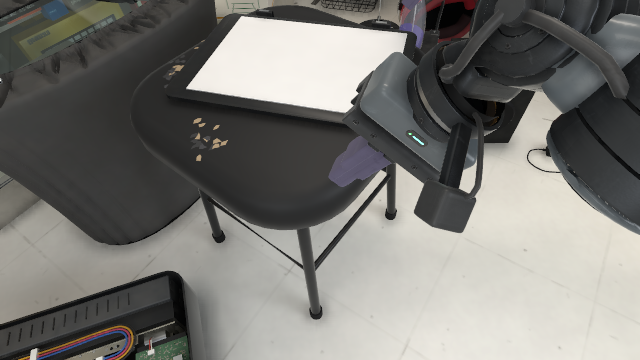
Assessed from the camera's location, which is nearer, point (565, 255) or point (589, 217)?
point (565, 255)

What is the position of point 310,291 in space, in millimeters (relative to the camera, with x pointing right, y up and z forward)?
(-18, -213, 692)

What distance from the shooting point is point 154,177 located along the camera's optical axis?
0.818 metres

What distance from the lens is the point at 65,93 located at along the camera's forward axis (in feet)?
1.864

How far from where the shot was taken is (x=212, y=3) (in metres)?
0.774

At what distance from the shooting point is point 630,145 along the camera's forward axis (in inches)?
5.67

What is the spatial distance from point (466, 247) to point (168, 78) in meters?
0.736

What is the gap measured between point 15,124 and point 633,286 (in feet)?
4.009

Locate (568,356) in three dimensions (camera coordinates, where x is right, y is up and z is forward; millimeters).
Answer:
(493, -350, 716)

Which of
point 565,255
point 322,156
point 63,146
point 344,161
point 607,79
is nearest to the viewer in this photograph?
point 607,79

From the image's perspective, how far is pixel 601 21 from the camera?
15.7 cm

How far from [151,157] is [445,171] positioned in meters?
0.716

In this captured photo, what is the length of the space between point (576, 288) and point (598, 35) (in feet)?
2.737

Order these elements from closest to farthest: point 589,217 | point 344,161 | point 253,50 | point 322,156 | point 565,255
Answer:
point 344,161 < point 322,156 < point 253,50 < point 565,255 < point 589,217

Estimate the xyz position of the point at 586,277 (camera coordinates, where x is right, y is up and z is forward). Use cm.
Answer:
(59.8, -21.9, 81.1)

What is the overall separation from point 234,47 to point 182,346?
21.44 inches

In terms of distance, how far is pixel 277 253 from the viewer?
88.1 centimetres

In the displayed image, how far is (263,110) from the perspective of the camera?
1.628 feet

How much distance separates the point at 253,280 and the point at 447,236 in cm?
48.0

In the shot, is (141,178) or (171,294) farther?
(141,178)

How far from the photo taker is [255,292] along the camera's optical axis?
2.705 feet

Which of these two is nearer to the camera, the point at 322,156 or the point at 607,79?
the point at 607,79

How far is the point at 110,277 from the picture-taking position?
2.832ft
